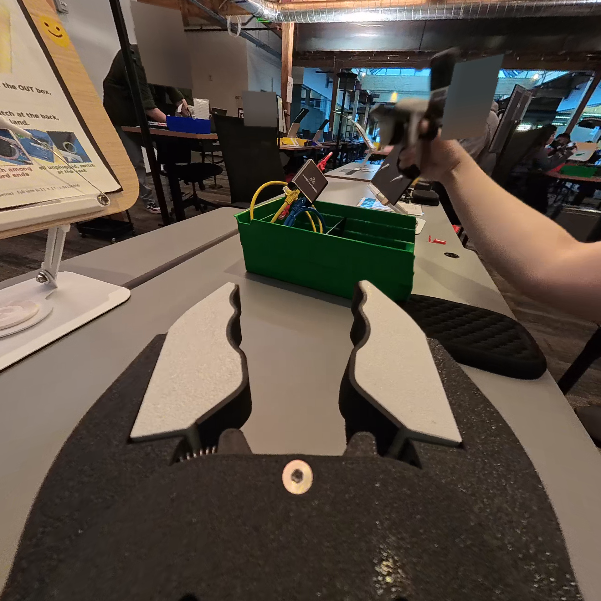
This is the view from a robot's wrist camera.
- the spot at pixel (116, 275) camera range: 419 mm
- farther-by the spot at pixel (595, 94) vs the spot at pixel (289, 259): 4351 mm
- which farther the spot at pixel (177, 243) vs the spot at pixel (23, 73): the spot at pixel (177, 243)
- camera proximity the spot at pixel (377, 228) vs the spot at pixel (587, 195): the spot at pixel (377, 228)
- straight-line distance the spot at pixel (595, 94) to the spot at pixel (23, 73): 8251 mm
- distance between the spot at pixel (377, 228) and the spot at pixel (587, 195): 4981 mm
